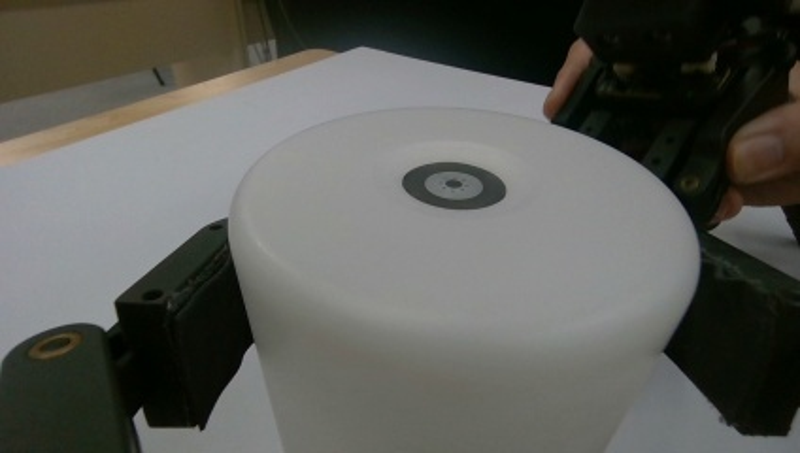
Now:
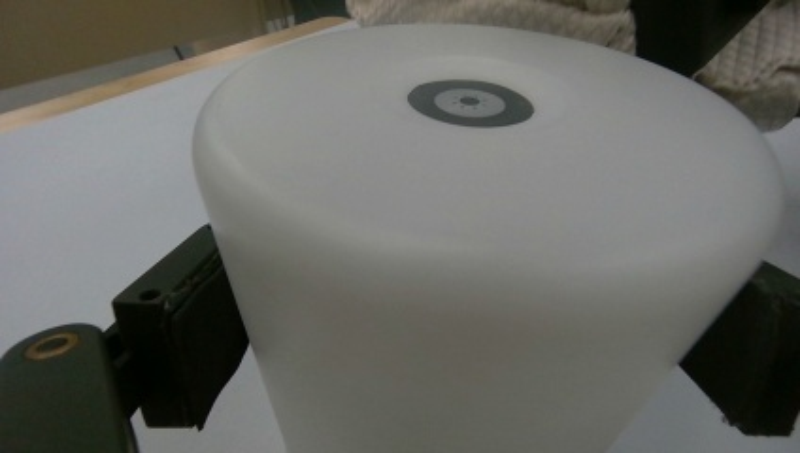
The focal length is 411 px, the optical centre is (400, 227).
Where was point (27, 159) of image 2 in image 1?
[16, 200]
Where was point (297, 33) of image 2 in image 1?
[283, 66]
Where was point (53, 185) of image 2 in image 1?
[45, 228]
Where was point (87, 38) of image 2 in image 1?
[63, 59]
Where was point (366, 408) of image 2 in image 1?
out of view
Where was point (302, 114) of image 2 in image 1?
[330, 219]
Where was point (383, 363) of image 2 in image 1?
out of view
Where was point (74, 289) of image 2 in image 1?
hidden
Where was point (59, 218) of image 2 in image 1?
[52, 262]
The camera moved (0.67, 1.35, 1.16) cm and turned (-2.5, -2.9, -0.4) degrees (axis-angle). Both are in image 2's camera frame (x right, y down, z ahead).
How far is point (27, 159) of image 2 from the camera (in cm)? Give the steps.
Same point in image 1: (16, 200)
Lens distortion: small
Corrected for the turn = (16, 200) rotated by (2.5, 2.9, 0.4) degrees = (52, 181)
Shift in x = 52 − 27 = 25 px
Pixels from centre = 52 − 400 = -348 px
Depth = (focal length × move right − pixels from centre × move ahead) ÷ shift = (411 × 0.67 − (-348) × 1.16) ÷ 25 = (275.37 − (-403.68)) ÷ 25 = 679.05 ÷ 25 = 27.2 cm
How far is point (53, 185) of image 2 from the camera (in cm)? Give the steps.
Same point in image 1: (45, 228)
Lens distortion: small
Corrected for the turn = (45, 228) rotated by (2.5, 2.9, 0.4) degrees = (80, 208)
Shift in x = 80 − 53 = 27 px
Pixels from centre = 80 − 400 = -320 px
Depth = (focal length × move right − pixels from centre × move ahead) ÷ shift = (411 × 0.67 − (-320) × 1.16) ÷ 27 = (275.37 − (-371.2)) ÷ 27 = 646.57 ÷ 27 = 23.9 cm
